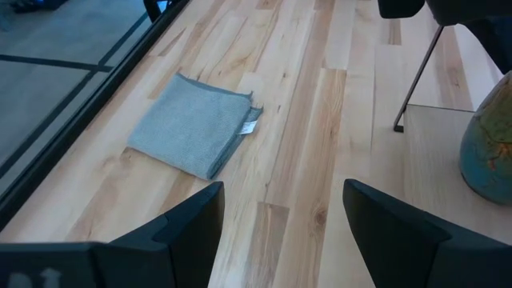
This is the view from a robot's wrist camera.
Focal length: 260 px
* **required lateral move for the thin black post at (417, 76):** right
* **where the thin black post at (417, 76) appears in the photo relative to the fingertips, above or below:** above
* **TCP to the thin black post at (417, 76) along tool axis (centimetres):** 21.2
